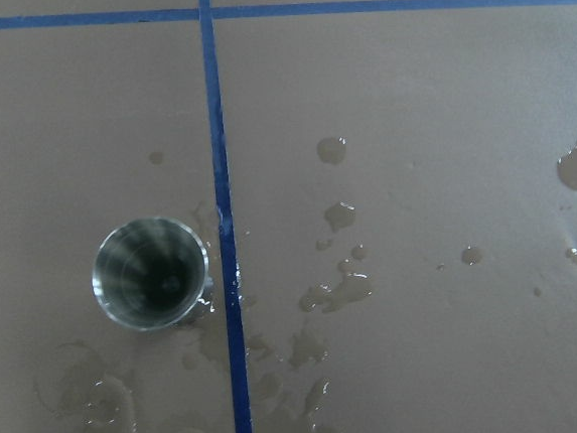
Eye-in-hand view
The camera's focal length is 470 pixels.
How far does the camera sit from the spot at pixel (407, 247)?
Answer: 33.3 centimeters
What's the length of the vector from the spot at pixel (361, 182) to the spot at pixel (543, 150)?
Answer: 14.8 centimeters
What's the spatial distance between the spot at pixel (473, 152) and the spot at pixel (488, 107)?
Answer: 4.1 centimeters
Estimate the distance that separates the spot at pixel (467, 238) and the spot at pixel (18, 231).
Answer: 30.9 centimeters
